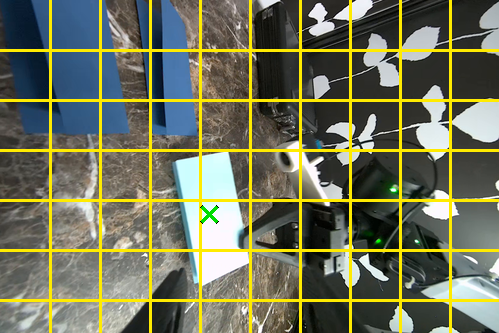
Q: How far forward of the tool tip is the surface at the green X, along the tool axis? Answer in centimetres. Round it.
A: 9 centimetres along the approach axis.
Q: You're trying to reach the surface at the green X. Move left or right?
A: Easy: left.
